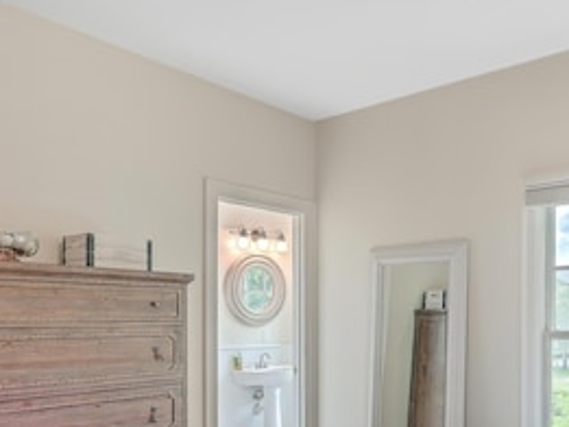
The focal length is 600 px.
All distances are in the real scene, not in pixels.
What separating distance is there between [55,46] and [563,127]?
2.52 m

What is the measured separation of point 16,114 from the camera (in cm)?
317

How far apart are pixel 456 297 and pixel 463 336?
231mm

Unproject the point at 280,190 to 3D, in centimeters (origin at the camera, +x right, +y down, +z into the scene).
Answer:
(1, -13, 416)

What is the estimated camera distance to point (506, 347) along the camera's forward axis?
308 cm

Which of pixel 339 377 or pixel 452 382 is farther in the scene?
pixel 339 377

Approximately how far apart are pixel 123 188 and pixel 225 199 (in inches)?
25.2

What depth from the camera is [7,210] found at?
3084 millimetres

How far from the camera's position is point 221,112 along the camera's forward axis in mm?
3927

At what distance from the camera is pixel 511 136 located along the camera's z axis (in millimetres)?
3233

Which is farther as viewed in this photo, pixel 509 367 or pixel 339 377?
pixel 339 377

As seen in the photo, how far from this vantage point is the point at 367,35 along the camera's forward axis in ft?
10.2

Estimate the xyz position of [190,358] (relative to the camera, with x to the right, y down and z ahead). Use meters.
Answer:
(-0.50, 0.83, 3.52)

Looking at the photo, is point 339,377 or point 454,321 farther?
point 339,377

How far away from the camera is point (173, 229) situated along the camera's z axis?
11.9ft

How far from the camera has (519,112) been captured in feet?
10.5

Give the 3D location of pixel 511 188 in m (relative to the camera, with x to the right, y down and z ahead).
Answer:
(1.25, -0.14, 3.18)

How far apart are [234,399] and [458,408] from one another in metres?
2.85

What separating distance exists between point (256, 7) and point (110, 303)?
4.81ft

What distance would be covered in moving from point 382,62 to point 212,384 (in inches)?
80.7

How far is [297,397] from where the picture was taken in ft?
13.2
